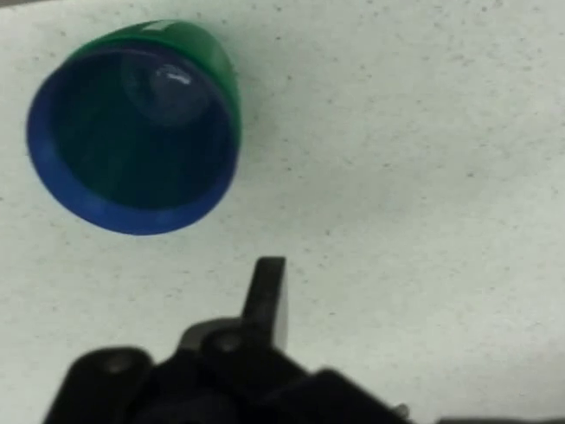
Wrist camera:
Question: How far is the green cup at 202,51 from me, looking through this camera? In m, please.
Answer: About 0.269 m.

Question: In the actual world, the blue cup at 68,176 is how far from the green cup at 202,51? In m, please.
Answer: I'd say 0.076 m.

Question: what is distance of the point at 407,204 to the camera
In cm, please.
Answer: 36.4 cm from the camera.

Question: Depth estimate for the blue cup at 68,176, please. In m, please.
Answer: It's 0.271 m away.

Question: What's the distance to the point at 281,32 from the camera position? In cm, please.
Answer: Maybe 31.7 cm.

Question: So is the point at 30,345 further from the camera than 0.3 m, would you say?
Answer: yes

